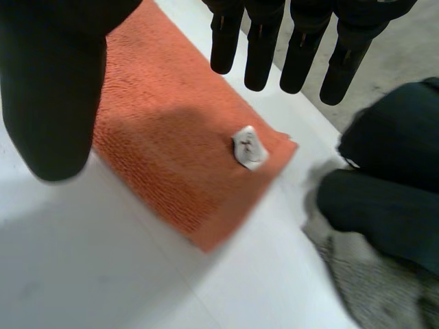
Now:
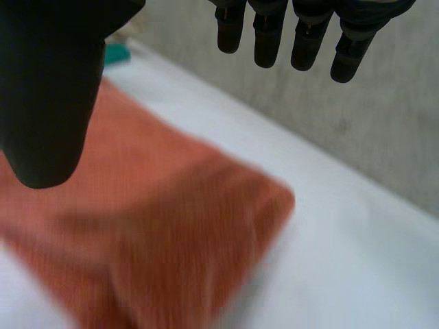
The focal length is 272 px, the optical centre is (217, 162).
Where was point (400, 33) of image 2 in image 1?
out of view
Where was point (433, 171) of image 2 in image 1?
[360, 92]
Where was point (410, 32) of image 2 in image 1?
out of view
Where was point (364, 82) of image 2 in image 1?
out of view
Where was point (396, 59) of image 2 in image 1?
out of view
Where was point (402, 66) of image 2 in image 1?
out of view
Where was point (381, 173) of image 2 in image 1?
[315, 88]
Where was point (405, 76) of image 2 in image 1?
out of view
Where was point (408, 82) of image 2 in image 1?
out of view
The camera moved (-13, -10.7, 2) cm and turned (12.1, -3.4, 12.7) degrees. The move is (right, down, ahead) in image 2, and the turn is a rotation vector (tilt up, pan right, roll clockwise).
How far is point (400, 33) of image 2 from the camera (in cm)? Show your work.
Match in image 1: out of view, so can't triangulate
Depth by eye ≈ 50.7 cm
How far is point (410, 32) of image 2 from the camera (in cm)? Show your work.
Match in image 1: out of view, so can't triangulate
Depth by eye ≈ 49.9 cm
